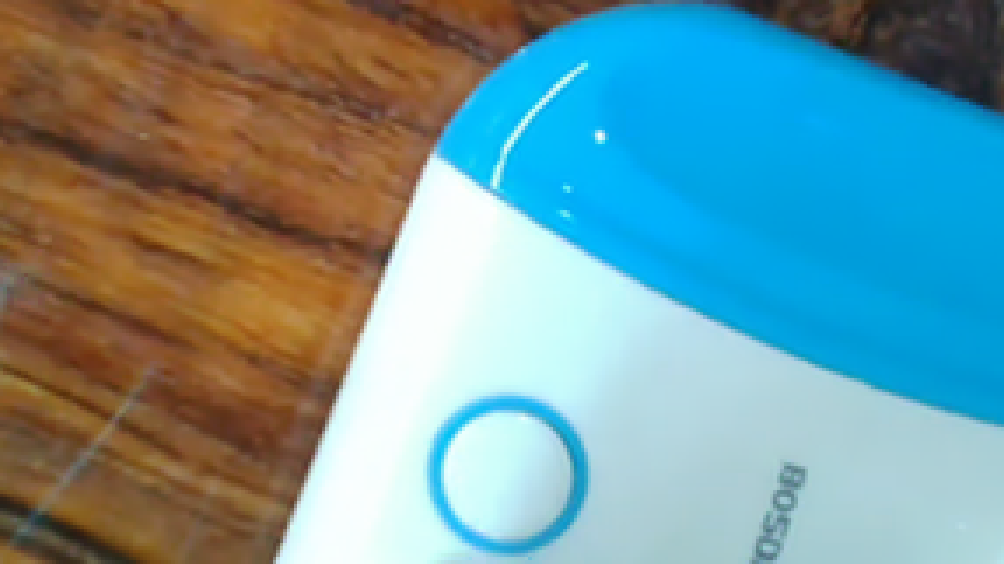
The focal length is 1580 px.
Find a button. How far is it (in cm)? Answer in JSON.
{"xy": [508, 474], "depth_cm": 26.0}
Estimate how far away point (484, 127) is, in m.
0.268
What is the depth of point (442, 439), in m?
0.260
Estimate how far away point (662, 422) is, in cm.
26.1
